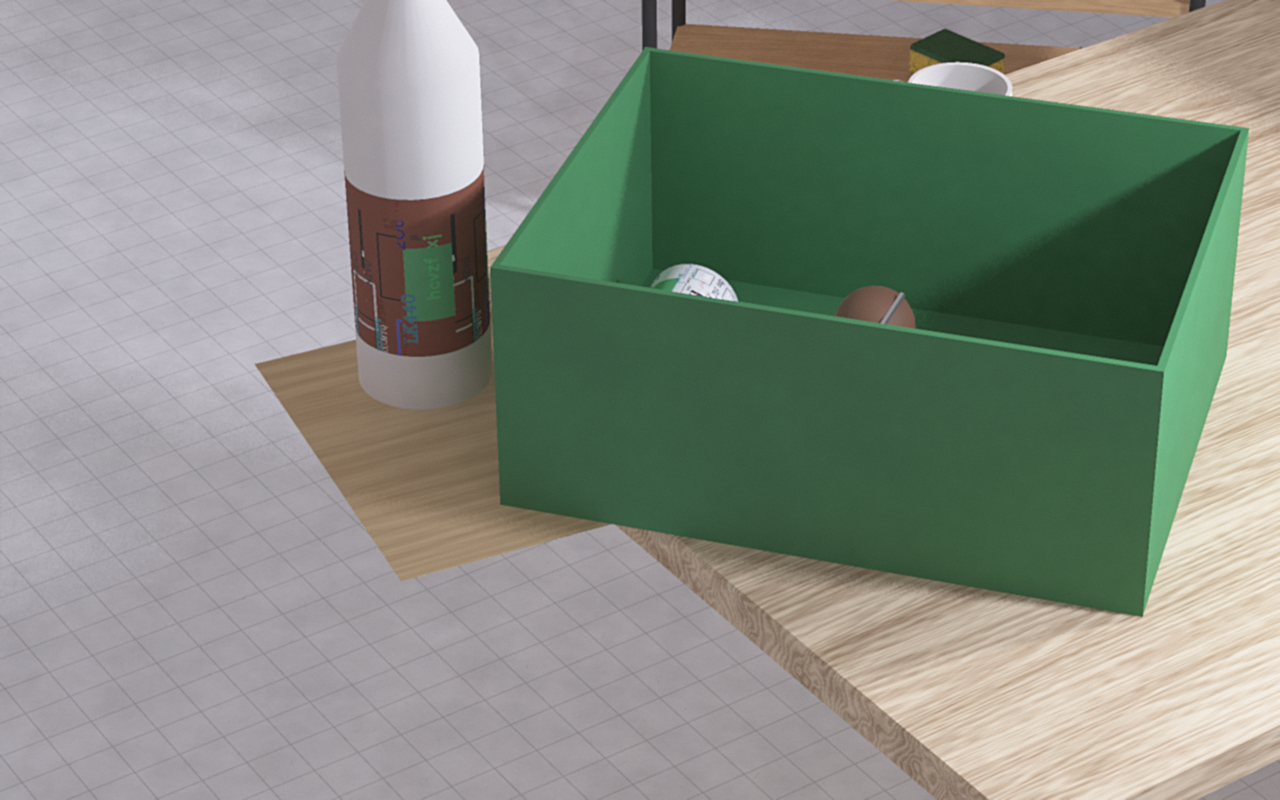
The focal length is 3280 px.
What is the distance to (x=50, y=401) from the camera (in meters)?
3.262

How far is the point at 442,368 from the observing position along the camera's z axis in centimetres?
210.2

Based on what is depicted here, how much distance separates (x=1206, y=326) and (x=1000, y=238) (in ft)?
0.650

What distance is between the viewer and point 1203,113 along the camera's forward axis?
8.018ft

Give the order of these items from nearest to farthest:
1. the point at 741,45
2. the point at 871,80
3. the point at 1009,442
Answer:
the point at 1009,442 < the point at 871,80 < the point at 741,45

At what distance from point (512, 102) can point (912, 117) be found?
1696 mm

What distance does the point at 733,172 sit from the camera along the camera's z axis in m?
2.195

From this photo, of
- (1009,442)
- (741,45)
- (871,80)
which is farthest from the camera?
(741,45)

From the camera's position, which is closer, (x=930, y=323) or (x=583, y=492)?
(x=583, y=492)

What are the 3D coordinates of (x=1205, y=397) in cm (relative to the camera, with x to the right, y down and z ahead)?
(35.7, -0.2, 206.6)

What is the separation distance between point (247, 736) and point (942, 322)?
2.915 feet

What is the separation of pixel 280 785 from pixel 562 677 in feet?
0.903

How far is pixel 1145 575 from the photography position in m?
1.902

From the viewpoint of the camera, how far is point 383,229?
6.718ft

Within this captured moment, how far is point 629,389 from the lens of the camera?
6.387 ft

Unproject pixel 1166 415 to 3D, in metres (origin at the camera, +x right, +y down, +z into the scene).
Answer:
(0.301, 0.009, 1.871)

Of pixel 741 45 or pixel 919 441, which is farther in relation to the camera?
pixel 741 45

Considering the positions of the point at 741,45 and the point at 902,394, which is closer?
the point at 902,394

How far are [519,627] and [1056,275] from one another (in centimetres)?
91.2

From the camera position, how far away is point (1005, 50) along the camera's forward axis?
3.510 meters

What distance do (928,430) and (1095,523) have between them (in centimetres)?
11.0

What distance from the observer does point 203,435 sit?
10.521 ft

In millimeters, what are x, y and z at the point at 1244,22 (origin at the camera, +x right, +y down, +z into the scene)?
(474, -296, 2570)
